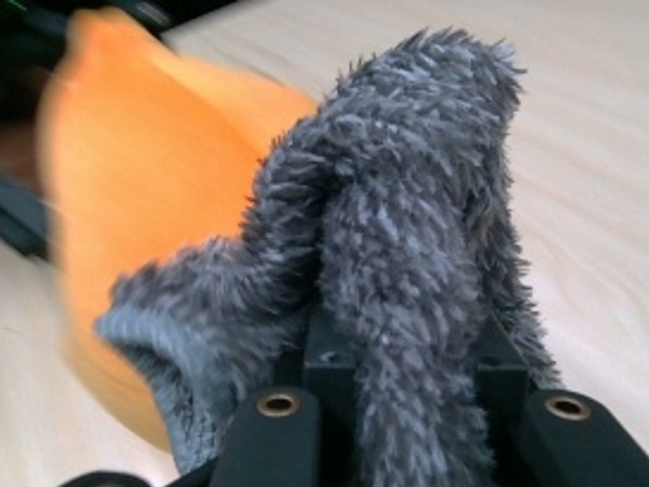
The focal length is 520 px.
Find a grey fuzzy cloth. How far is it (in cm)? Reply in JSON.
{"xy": [398, 224], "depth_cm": 7.6}
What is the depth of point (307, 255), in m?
0.09
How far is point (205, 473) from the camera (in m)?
0.07
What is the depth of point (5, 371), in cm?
24.0
